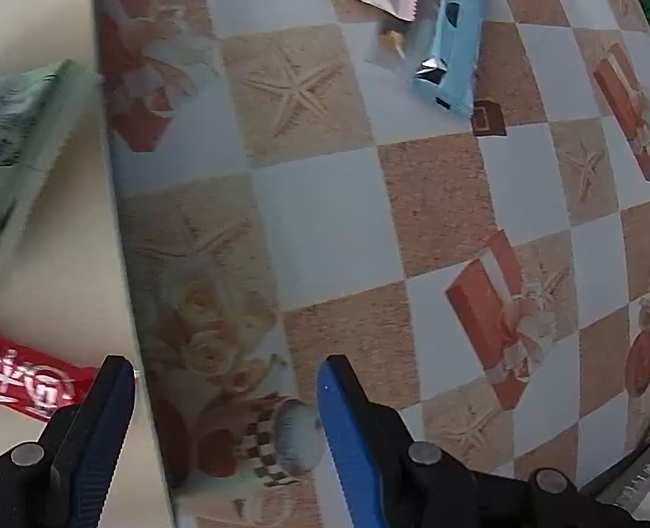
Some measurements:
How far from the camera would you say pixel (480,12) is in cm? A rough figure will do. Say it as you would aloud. twenty-two centimetres
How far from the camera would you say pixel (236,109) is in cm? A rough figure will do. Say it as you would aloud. nineteen centimetres
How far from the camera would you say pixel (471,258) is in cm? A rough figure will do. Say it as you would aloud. twenty-three centimetres
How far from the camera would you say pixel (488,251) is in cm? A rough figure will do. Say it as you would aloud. twenty-four centimetres
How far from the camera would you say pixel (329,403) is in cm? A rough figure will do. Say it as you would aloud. eleven centimetres
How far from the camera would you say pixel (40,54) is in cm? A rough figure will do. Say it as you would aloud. sixteen centimetres
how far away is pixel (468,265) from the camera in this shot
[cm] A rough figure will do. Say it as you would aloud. twenty-three centimetres
